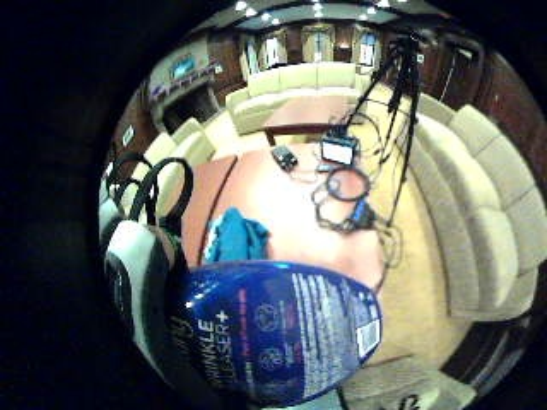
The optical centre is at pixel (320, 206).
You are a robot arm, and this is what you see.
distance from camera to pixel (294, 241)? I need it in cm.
Depth: 39.7 cm.
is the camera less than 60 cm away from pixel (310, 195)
Yes.
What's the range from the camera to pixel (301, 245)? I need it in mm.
Looks like 388 mm.
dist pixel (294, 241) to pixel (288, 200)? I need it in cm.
Just about 14.5 cm.
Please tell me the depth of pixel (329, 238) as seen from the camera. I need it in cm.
38.4 cm from the camera.
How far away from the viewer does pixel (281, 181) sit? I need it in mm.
The depth is 512 mm.
